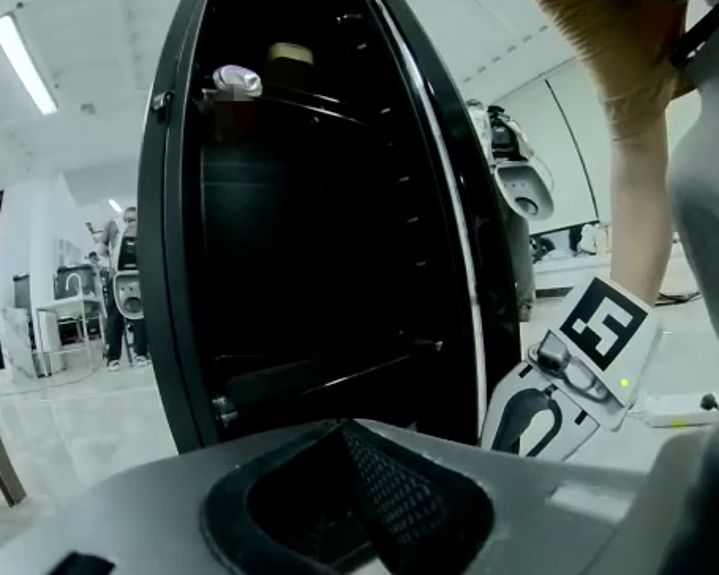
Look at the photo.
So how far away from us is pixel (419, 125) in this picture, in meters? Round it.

0.33

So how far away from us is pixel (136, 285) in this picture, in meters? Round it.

1.57

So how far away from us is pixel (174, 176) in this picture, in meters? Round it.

0.14

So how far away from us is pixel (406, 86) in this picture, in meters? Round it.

0.33

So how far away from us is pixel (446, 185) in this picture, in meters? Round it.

0.33

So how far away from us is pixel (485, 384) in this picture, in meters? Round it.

0.32

